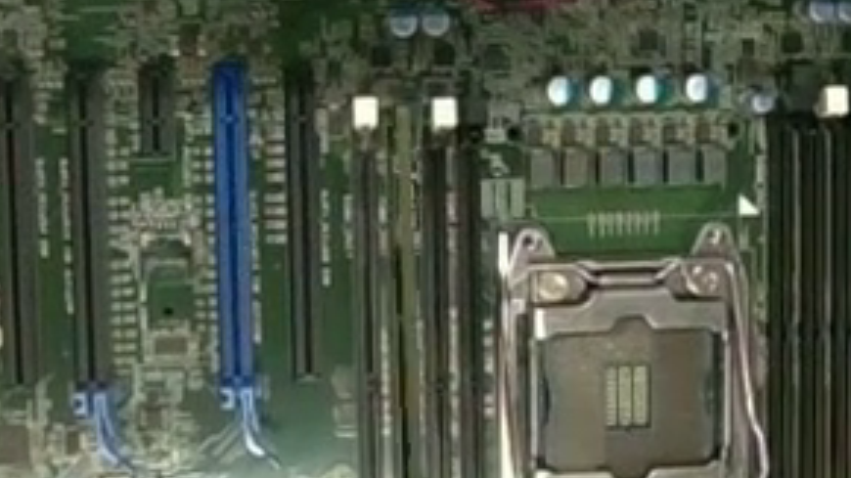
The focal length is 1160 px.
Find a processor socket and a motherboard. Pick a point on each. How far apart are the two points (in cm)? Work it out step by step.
Processor socket: at (629, 376), depth ~ 34.7 cm
Motherboard: at (421, 212), depth ~ 34.1 cm
Difference in the image plane ~ 8.0 cm
Depth difference = 34.7 - 34.1 = 0.6 cm
Straight-line distance = sqrt(difference in the image plane**2 + depth difference**2) = sqrt(8.0**2 + 0.6**2) = 8.0 cm
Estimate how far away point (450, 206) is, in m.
0.341
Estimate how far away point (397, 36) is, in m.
0.338
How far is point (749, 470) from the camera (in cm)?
35.1
